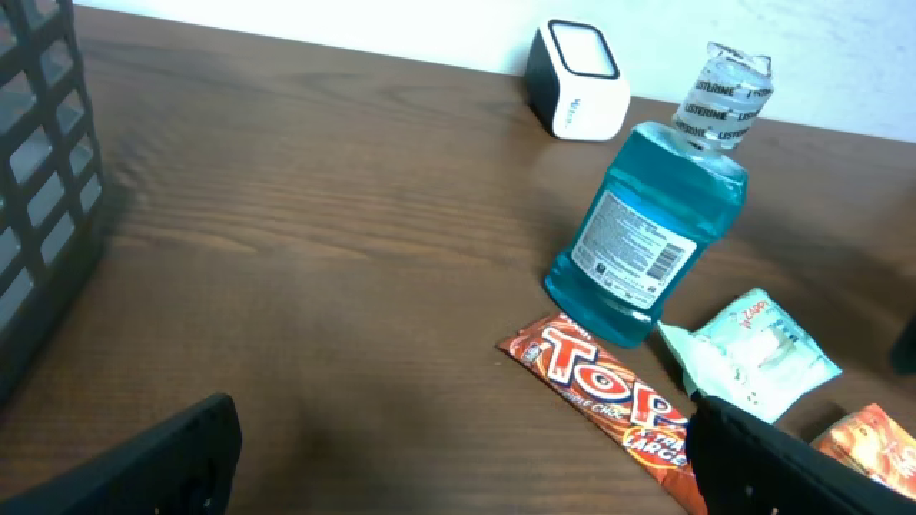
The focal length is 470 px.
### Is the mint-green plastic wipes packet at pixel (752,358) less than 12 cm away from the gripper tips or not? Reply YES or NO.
NO.

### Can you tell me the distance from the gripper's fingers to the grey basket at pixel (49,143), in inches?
Approx. 8.5 in.

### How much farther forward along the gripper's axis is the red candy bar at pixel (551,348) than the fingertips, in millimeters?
Approx. 151 mm.

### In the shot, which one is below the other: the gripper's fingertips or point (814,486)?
Point (814,486).

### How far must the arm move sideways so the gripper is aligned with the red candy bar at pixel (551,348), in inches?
2.1 in right.

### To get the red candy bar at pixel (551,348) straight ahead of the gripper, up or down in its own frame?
Down.

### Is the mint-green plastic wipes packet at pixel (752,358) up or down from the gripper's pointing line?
Down.

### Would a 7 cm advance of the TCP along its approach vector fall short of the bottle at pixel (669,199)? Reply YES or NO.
YES.

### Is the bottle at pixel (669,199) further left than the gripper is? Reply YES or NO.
NO.

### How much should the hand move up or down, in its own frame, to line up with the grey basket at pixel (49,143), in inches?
1.2 in up.

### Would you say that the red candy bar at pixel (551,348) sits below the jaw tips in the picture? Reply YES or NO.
NO.

